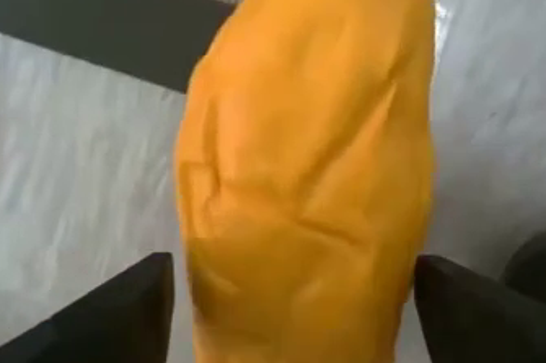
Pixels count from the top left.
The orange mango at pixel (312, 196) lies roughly 2.7 cm from the fingertips.
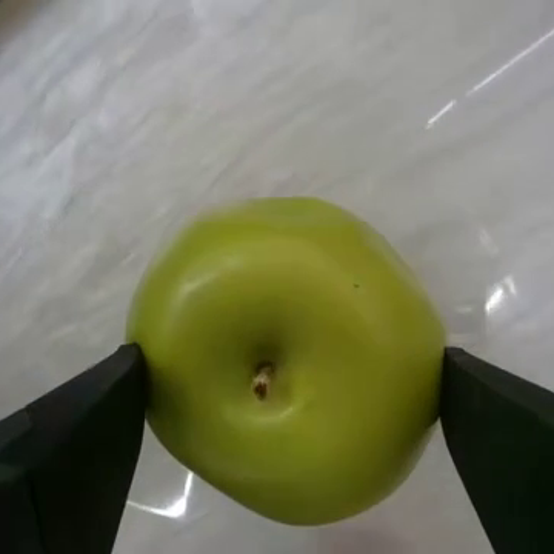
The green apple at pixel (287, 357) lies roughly 0.6 cm from the fingertips.
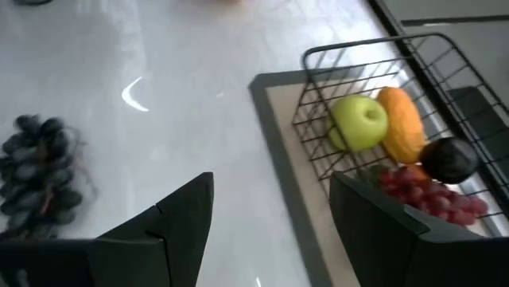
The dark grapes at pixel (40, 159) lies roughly 25.3 cm from the fingertips.
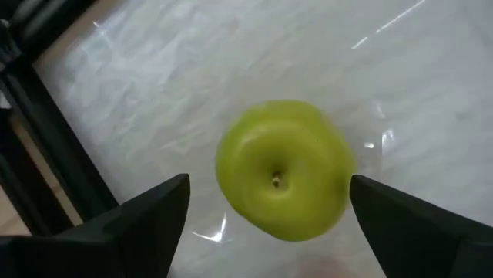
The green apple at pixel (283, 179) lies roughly 3.1 cm from the fingertips.
